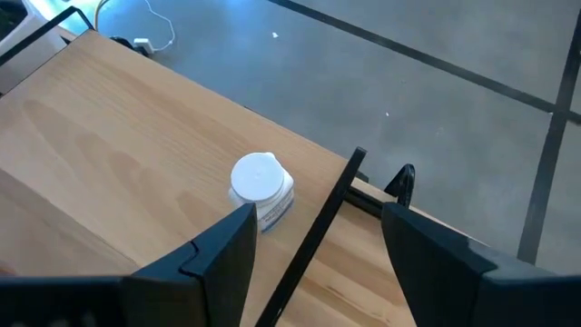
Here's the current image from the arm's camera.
Query: How far the fingers are from the round white cap at pixel (257,176) in meters?
Result: 0.12 meters away.
